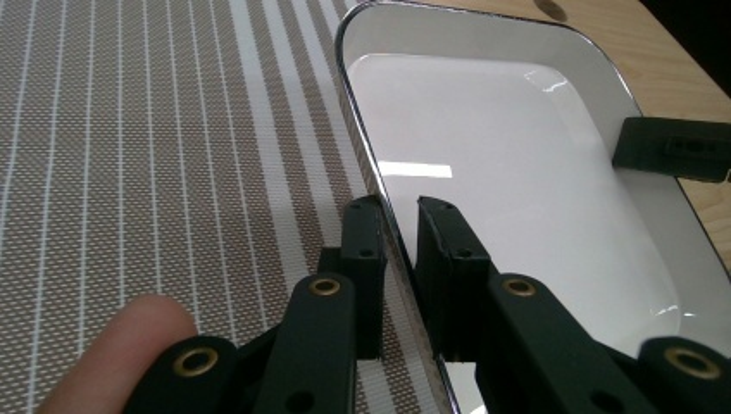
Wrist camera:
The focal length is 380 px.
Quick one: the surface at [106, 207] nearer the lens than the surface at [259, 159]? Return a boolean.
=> True
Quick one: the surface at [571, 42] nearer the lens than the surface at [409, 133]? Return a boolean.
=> False
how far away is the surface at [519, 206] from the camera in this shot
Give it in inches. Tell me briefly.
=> Depth: 6.3 inches.
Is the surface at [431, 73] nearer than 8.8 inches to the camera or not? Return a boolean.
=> True
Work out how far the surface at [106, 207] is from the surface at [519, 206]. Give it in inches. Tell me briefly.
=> Best guess: 6.9 inches.
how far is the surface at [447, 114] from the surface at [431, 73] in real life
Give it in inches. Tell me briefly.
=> 0.9 inches or so.
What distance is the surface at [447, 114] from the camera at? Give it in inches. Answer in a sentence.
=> I'd say 6.7 inches.
